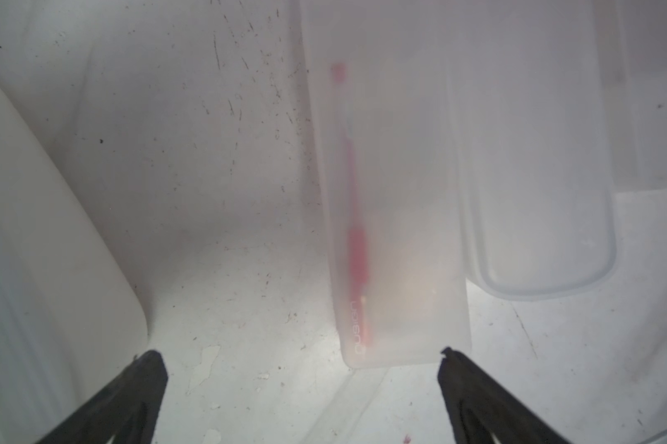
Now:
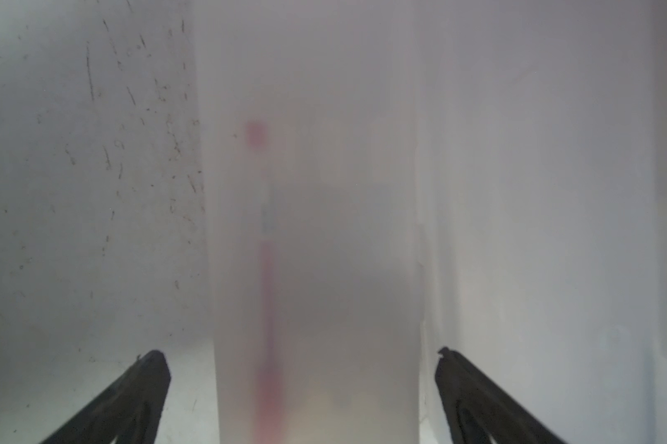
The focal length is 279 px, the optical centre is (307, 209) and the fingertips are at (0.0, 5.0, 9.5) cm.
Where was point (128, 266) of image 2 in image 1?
[248, 180]
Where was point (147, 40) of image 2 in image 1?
[253, 25]
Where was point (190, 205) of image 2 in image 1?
[289, 132]
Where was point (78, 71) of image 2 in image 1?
[208, 51]
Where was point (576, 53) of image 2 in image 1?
out of view
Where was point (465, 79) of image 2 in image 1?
[471, 21]
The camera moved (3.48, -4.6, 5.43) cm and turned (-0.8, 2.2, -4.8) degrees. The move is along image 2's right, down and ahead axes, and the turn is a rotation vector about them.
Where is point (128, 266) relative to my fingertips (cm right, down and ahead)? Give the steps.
In image 1: (248, 180)
Lens distortion: small
Without the rotation = (248, 180) rotated by (0.8, -2.2, 4.8) degrees = (239, 170)
Shift in x = 239 − 128 = 111 px
Pixels from centre = 239 − 307 = -68 px
Depth = (focal length × move right − pixels from centre × move ahead) ÷ shift = (279 × 3.48 − (-68) × 5.43) ÷ 111 = (970.92 − (-369.24)) ÷ 111 = 1340.16 ÷ 111 = 12.1 cm
Right of the camera ≈ -7.8 cm
Down from the camera ≈ 2.3 cm
From the fingertips = (right, down, depth) − fingertips = (-7.8, 2.3, 12.1) − (0.0, 5.0, 9.5) = (-7.8, -2.7, 2.6) cm
Would the fingertips close on that exact spot? no
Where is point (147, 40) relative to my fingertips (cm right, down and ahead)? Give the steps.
In image 1: (253, 25)
Lens distortion: small
Without the rotation = (253, 25) rotated by (0.8, -2.2, 4.8) degrees = (257, 14)
Shift in x = 257 − 147 = 110 px
Pixels from centre = 257 − 307 = -50 px
Depth = (focal length × move right − pixels from centre × move ahead) ÷ shift = (279 × 3.48 − (-50) × 5.43) ÷ 110 = (970.92 − (-271.5)) ÷ 110 = 1242.42 ÷ 110 = 11.3 cm
Right of the camera ≈ -6.5 cm
Down from the camera ≈ -6.5 cm
From the fingertips = (right, down, depth) − fingertips = (-6.5, -6.5, 11.3) − (0.0, 5.0, 9.5) = (-6.5, -11.5, 1.8) cm
Would the fingertips close on that exact spot? no
